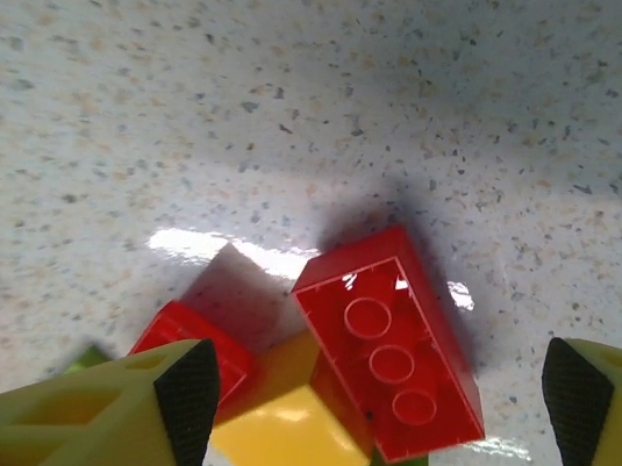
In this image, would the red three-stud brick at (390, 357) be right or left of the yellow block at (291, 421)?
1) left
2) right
2
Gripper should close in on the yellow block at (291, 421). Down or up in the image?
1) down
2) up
1
